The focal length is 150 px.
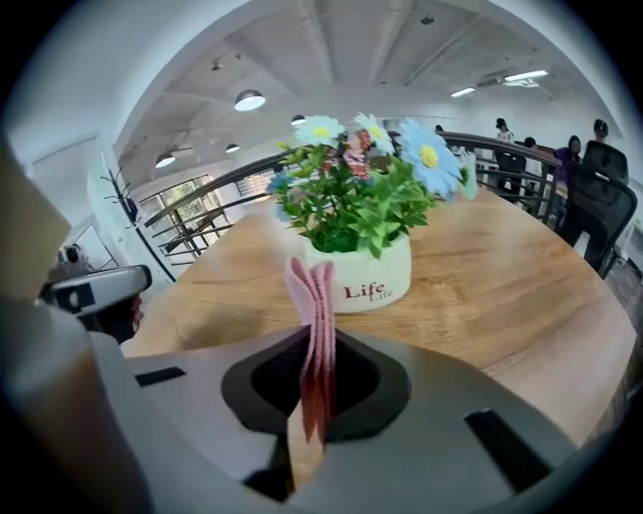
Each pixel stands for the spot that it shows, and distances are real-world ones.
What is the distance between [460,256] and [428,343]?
160 mm

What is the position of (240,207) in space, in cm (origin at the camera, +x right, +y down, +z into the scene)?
(-318.7, -178.7, 535.6)

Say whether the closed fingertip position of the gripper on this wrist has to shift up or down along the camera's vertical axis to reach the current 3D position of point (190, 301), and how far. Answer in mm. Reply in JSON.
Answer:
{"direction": "down", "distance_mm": 37}

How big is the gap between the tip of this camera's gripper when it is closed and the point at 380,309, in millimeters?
90

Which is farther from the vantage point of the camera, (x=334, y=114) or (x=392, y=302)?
(x=334, y=114)

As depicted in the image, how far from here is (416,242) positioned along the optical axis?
242 millimetres

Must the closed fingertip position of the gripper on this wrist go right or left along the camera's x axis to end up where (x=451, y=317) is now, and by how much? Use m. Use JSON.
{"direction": "right", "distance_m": 0.145}

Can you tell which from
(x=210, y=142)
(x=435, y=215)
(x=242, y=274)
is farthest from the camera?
(x=210, y=142)

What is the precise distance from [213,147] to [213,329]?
6408 mm

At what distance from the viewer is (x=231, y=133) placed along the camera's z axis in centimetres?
414.2

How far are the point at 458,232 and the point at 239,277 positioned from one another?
425mm

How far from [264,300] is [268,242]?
17.1 centimetres

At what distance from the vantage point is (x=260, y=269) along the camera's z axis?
0.261m

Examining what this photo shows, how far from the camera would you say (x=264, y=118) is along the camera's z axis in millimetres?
4010

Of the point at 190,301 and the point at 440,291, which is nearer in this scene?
the point at 440,291

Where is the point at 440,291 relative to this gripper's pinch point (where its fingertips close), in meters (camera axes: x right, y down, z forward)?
(0.151, -0.006, 0.050)

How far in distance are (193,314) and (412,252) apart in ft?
1.225

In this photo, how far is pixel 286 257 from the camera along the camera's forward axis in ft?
0.904

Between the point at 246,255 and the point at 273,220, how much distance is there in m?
0.177

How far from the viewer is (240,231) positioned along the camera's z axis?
440 mm

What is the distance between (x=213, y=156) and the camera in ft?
13.675

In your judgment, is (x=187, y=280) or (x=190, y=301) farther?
(x=187, y=280)

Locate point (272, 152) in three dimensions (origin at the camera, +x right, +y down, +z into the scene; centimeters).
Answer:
(-194.0, -392.5, 511.0)

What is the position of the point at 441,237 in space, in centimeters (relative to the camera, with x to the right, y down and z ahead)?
(21.7, -2.9, 23.7)

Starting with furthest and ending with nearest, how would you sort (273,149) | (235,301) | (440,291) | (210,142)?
(273,149) > (210,142) > (235,301) > (440,291)

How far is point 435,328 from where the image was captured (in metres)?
0.125

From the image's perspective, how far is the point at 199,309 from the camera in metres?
0.204
